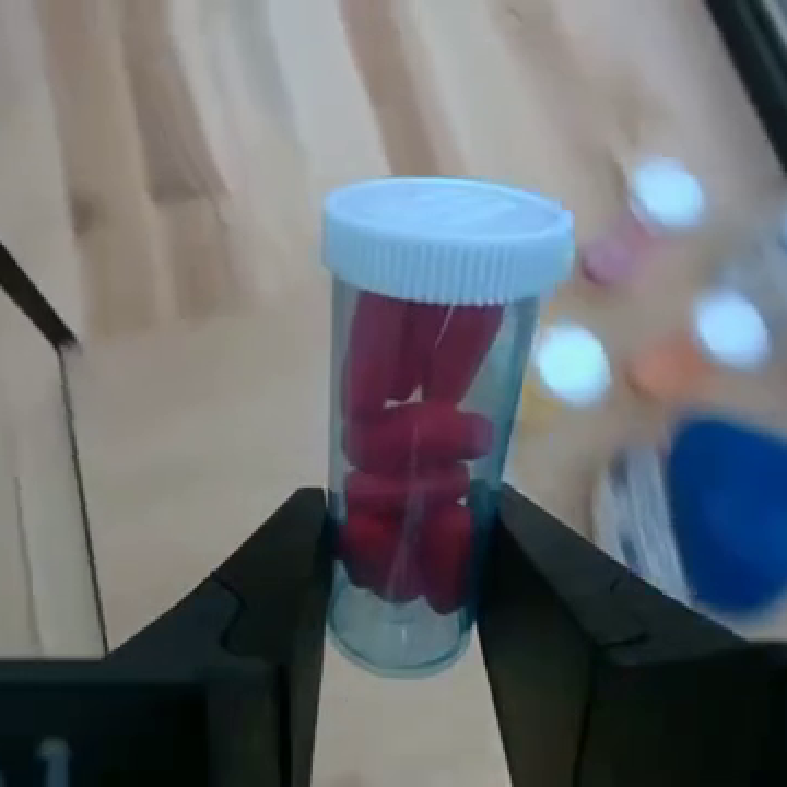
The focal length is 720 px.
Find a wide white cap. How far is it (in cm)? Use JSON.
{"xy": [455, 241], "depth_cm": 6.6}
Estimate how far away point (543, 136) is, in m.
0.41
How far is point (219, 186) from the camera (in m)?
0.39
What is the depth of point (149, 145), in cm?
39.2
